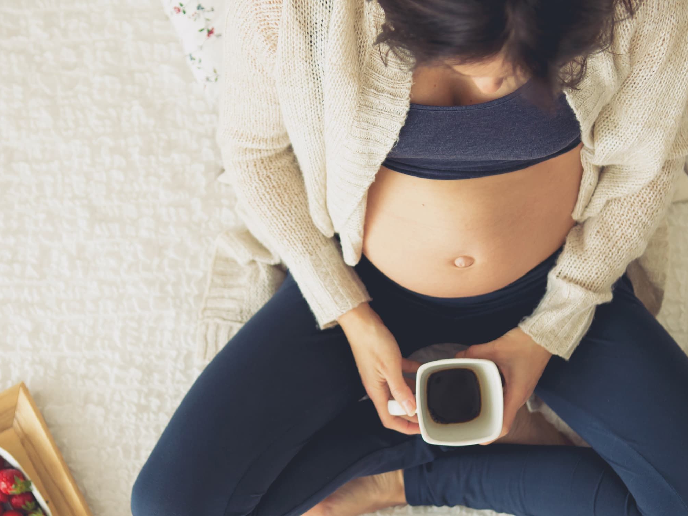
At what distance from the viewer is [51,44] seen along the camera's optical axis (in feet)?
4.12

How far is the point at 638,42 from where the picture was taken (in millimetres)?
715

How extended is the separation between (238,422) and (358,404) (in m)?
0.23

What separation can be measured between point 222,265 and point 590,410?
63cm

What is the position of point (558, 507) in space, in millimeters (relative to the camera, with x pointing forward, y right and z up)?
(973, 311, -363)

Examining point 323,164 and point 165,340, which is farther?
point 165,340

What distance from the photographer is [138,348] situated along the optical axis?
3.88 feet

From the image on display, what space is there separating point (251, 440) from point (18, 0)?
98 centimetres

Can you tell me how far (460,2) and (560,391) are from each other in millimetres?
620

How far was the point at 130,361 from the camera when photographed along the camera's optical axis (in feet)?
3.87

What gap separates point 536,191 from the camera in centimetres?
83

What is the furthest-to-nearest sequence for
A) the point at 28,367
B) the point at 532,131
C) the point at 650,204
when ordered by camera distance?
the point at 28,367 > the point at 650,204 > the point at 532,131

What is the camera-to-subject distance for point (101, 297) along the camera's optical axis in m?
1.20

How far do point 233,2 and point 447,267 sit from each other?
422 mm

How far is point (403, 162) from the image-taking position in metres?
0.80

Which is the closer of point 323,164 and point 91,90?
point 323,164

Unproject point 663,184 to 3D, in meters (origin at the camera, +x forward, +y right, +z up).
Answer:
(0.89, 0.42, 0.10)

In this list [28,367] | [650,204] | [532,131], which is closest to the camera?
[532,131]

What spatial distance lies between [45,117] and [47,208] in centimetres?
18

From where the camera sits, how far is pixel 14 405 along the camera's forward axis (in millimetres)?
1143

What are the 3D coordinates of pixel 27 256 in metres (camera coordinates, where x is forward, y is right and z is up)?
(1.21, -0.59, 0.00)

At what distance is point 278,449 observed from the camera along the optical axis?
2.99 feet

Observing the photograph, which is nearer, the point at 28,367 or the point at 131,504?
the point at 131,504
